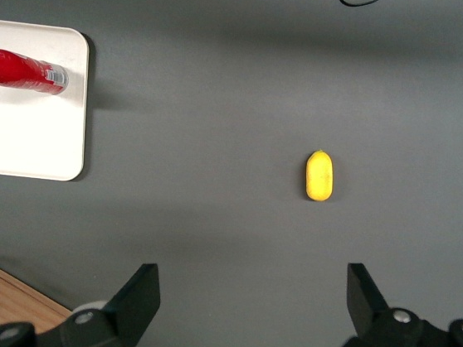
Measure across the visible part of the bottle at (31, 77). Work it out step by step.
Physical span: about 4.5 cm
Edges: (30, 89), (35, 60)
Span in the image = sqrt((35 - 30)^2 + (89 - 60)^2) = 29 px
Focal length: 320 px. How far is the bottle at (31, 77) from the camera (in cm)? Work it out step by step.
Depth = focal length * physical span / span in the image = 320 * 4.5 / 29 = 49.7 cm
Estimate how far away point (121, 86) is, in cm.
56.1
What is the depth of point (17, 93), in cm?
56.0
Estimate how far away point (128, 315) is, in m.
0.113
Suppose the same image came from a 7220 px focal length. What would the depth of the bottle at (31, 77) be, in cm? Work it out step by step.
Depth = focal length * physical span / span in the image = 7220 * 4.5 / 29 = 1120.3 cm
